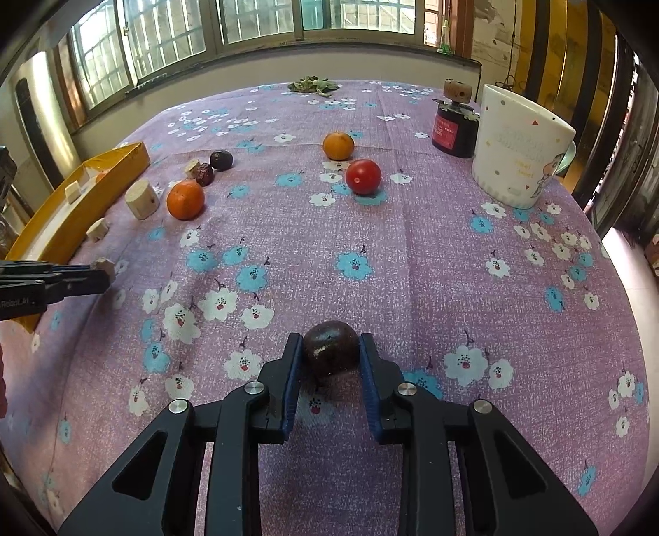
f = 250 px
width across the red tomato at (x=362, y=174): 28 mm
range the red tomato at (x=362, y=174) to the white mug at (x=522, y=142): 145 mm
which farther the dark round fruit at (x=330, y=343) or the purple flowered cloth: The purple flowered cloth
